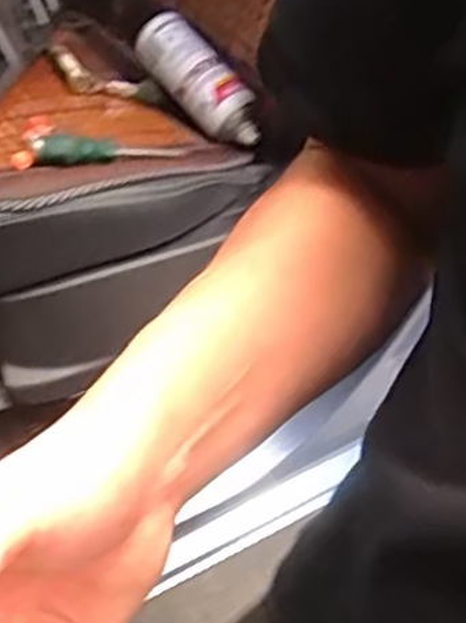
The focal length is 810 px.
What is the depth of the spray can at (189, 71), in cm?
94.0
